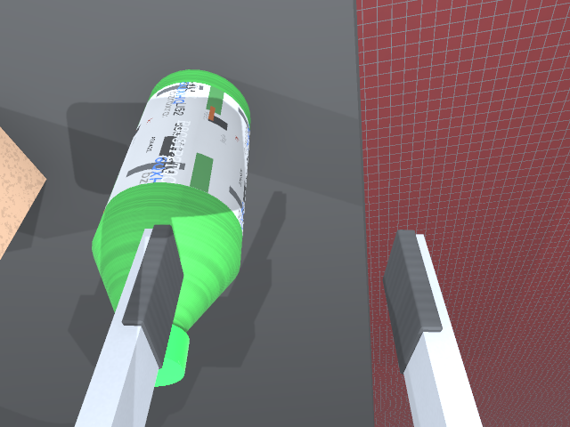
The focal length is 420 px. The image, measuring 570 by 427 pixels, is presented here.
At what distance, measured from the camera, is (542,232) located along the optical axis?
1.57m

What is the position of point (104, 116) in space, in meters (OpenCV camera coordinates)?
(-0.117, -0.063, 0.269)

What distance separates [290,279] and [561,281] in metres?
1.86

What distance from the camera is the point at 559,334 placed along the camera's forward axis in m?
2.16

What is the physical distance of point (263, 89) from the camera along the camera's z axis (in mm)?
257

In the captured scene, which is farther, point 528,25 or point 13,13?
point 528,25

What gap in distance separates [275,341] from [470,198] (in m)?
1.16

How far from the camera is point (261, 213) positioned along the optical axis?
33.7cm

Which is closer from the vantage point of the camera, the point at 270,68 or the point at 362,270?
the point at 270,68

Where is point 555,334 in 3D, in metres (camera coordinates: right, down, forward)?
(1.403, 0.626, 2.156)

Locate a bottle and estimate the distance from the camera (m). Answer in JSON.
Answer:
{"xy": [183, 192], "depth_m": 0.176}

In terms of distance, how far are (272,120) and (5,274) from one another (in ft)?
1.00

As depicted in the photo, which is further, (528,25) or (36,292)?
(528,25)

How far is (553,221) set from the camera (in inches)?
59.92

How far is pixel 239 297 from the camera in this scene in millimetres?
427

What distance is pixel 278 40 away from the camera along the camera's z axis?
0.23 metres

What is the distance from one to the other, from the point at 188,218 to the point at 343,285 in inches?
10.74

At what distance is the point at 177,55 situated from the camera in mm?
241
